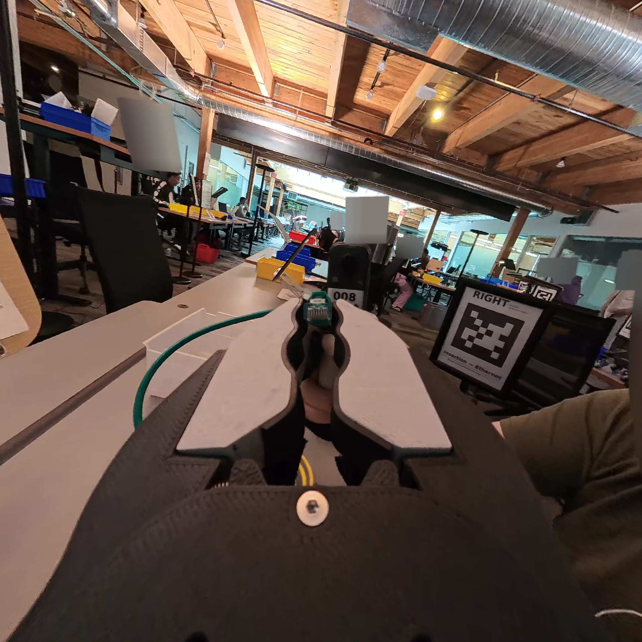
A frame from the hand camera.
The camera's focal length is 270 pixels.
Query: distance from the framed marker sign at x=486, y=342 to the green ethernet plug at x=317, y=312? I need it in inches. Format: JSON
Result: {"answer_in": 33.7}
Query: Distance between the grey tabletop at x=69, y=364 and pixel x=483, y=100 please
I need it in inches. Format: JSON
Result: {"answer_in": 222.5}
Query: Give the depth of the grey tabletop at x=69, y=364 relative to the camera. I need it in inches. Format: JSON
Result: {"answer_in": 18.8}
Query: In the actual world, pixel x=449, y=323 is how far from pixel x=57, y=439? I need it in inches. Format: JSON
Result: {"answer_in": 36.9}
Query: Can you tell how far pixel x=483, y=100 is from the camera? I need it in inches. Format: JSON
Result: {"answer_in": 157.7}
Query: How far apart are pixel x=132, y=51 and pixel x=354, y=24 in real space, point to point? I need it in inches. Format: JSON
Result: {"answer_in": 142.8}
